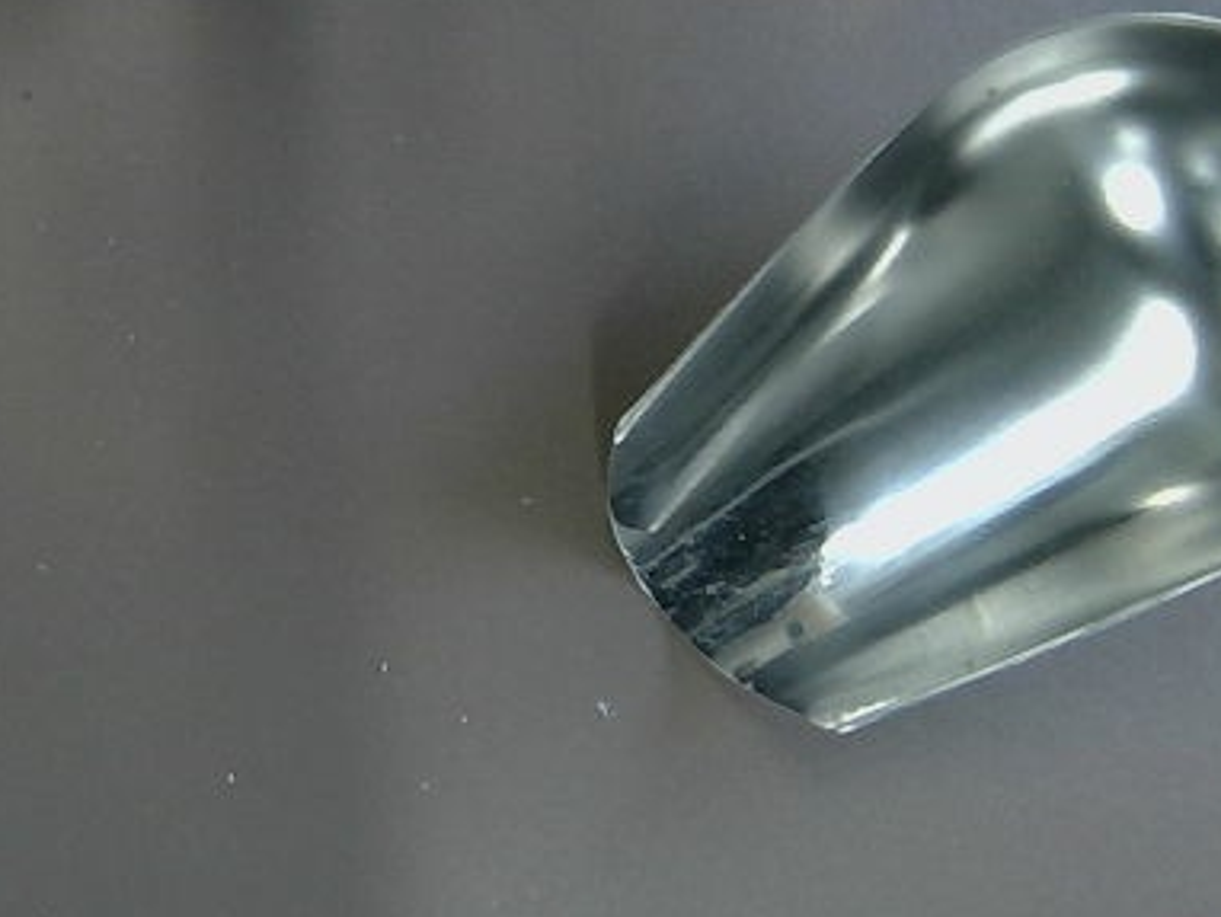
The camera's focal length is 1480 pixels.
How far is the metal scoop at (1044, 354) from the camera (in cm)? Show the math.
True size ≈ 10.1 cm
Edges: (936, 104), (1152, 602)
Size in the image = √((1152 − 936)² + (602 − 104)²) = 543 px
Distance = focal length × true size ÷ size in the image = 1480 × 10.1 ÷ 543 = 27.5 cm
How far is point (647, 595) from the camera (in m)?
0.29
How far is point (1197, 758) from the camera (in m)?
0.29
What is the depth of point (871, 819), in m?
0.29
